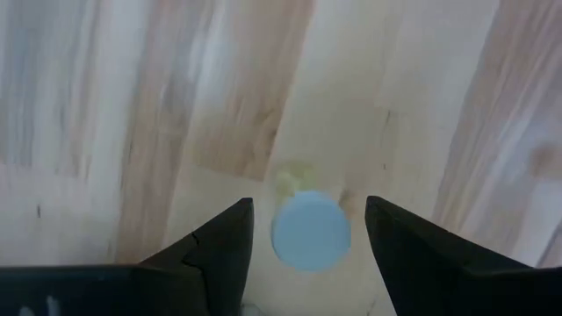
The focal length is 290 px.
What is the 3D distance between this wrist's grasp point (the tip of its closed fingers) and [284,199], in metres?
0.04

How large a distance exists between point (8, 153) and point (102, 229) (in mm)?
57

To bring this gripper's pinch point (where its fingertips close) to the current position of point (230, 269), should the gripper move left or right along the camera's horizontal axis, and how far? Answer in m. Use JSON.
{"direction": "left", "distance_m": 0.024}

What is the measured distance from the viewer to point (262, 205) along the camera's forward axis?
154 mm

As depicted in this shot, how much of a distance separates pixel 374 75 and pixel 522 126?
9.0 cm

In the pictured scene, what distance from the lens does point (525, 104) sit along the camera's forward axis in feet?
0.50

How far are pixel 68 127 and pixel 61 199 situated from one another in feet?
0.13

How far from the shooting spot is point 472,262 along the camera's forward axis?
0.06 meters

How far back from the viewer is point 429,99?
0.484 ft

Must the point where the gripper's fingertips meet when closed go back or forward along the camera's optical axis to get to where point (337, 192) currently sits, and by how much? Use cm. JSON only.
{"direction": "forward", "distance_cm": 4.6}

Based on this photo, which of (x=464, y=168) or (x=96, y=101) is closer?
(x=96, y=101)

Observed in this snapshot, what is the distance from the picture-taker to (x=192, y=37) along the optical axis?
0.436 ft

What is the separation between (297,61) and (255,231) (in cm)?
9.2

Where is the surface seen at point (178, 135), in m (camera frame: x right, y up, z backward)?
(-0.053, 0.013, -0.143)

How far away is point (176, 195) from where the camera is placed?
0.490 feet

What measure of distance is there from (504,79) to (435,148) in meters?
0.05

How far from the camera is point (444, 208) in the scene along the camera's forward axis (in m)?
0.16

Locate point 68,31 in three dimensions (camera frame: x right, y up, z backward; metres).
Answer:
(-0.098, 0.059, -0.129)

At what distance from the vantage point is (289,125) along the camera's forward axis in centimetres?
14.5

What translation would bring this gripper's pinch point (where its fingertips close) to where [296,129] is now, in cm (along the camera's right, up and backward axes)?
(-0.4, 3.5, -3.7)

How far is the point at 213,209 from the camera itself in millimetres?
153

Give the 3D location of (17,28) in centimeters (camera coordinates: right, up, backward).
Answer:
(-12.0, 6.0, -12.7)

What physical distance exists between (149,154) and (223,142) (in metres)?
0.04
